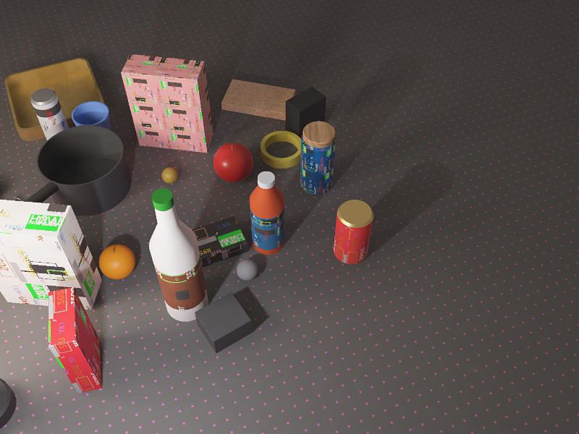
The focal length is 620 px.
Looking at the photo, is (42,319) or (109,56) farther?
(109,56)

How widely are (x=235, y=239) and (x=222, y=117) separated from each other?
382 millimetres

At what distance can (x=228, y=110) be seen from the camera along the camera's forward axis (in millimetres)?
1465

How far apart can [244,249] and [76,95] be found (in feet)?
2.063

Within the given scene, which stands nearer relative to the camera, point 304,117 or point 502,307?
point 502,307

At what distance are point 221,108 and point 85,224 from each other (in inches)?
16.99

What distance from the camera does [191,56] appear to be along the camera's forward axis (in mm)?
1597

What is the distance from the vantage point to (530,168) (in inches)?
53.30

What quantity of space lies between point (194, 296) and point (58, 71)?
0.798 meters

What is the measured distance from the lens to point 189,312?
109.1 centimetres

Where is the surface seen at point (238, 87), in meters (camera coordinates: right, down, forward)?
(-0.122, -0.311, 1.486)

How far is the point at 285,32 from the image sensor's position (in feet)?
5.452

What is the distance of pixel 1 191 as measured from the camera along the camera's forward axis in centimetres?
130.5

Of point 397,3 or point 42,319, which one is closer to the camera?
point 42,319

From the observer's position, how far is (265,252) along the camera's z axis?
120.2cm

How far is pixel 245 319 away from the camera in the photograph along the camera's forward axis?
3.499 ft

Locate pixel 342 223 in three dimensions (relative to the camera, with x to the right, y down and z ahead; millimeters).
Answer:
(95, 12, 1108)
